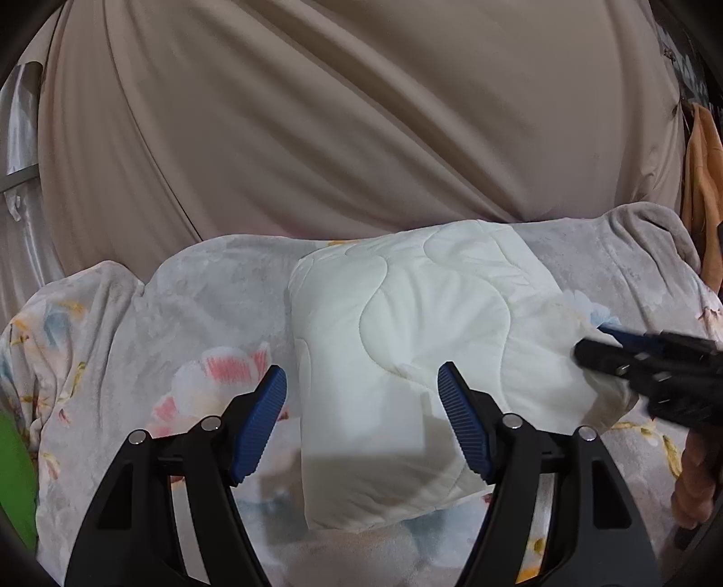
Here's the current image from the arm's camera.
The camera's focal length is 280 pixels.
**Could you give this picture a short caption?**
Robot grippers at work on white quilted fabric in front of a beige drape.

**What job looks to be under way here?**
It looks like a piece of white quilted fabric is being handled, perhaps to fold it or spread it out.

**How far back from the lens is the surface at (413, 362)? Reply in plain English.**
The distance from the camera to the surface at (413, 362) is 0.164 m.

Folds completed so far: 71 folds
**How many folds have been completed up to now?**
So far, 71 folds have been completed.

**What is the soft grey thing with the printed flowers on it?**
It looks like a plush blanket or throw covering the surface.

**What's the length of the vector from the beige draped cloth near (316, 136) to the grey floral blanket near (181, 316)? Reply in plain English.**
Straight-line distance, the beige draped cloth near (316, 136) to the grey floral blanket near (181, 316): 0.341 m.

**In this picture, how far from the camera is the grey floral blanket near (181, 316)? Reply in plain English.**
From the lens, the grey floral blanket near (181, 316) is about 0.363 m away.

**So how far away from us is the surface at (211, 120) in this picture? Reply in plain English.**
In this image, the depth of the surface at (211, 120) is roughly 0.329 m.

